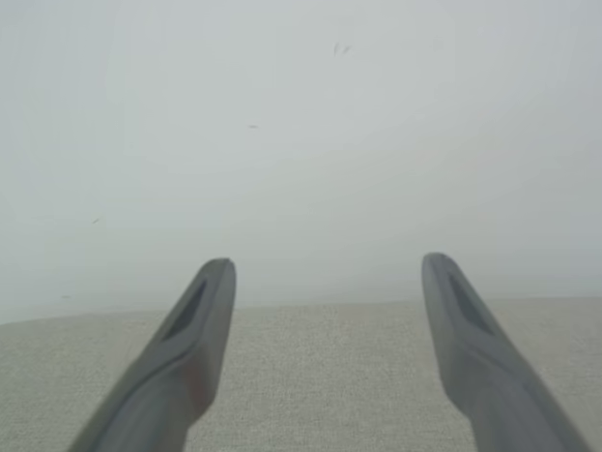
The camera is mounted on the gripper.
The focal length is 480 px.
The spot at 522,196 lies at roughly 64.1cm from the camera.
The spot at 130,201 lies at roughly 65.3cm from the camera.
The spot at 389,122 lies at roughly 60.7cm from the camera.
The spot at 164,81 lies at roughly 59.4cm from the camera.
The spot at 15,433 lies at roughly 34.9cm from the camera.
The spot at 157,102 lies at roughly 60.3cm from the camera.
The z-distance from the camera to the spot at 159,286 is 70.1cm.
